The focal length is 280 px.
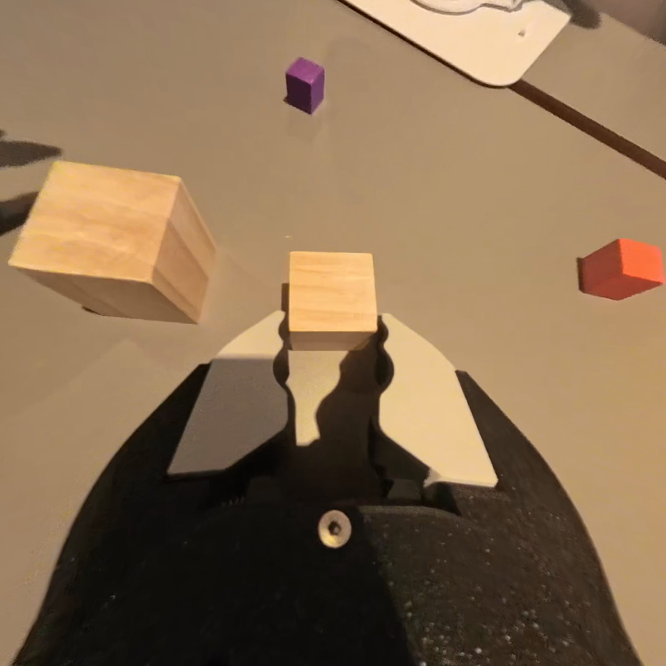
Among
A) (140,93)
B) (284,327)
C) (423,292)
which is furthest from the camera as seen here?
(140,93)

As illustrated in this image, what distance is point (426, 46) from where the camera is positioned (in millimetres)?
235

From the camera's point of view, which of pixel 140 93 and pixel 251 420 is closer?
pixel 251 420

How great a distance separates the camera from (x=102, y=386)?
139 mm

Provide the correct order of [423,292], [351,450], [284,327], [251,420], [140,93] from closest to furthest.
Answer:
1. [251,420]
2. [284,327]
3. [351,450]
4. [423,292]
5. [140,93]

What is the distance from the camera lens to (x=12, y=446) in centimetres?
12.8

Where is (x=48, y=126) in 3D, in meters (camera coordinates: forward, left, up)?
(0.180, 0.184, 0.133)

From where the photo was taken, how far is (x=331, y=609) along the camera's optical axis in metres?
0.040

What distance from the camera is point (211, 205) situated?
17.5 cm

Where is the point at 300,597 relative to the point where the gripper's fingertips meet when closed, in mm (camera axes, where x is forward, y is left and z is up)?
(-102, 4, -49)

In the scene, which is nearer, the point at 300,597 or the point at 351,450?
the point at 300,597

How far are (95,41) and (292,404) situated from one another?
300 mm

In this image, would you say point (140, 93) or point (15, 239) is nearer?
point (15, 239)

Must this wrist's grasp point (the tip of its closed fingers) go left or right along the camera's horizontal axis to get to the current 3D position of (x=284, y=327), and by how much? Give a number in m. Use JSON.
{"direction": "left", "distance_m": 0.020}

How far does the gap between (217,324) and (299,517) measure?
0.410 feet

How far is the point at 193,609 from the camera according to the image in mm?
40

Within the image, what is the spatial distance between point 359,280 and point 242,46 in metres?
0.236

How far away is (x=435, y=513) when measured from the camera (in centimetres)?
5.1

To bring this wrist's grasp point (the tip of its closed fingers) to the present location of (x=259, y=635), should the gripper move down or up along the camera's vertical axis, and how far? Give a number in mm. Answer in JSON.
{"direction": "down", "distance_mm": 52}

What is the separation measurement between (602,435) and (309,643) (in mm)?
196

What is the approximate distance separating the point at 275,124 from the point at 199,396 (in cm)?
20.6

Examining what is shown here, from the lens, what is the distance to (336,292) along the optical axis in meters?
0.125

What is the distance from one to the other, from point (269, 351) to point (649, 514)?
0.702ft

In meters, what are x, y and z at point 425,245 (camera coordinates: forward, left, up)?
(0.182, -0.060, 0.057)

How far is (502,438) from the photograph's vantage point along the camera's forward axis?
6.8 cm

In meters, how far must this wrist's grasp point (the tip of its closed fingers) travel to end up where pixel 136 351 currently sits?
0.104

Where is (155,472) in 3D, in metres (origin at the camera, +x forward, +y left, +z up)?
(0.060, 0.038, -0.030)
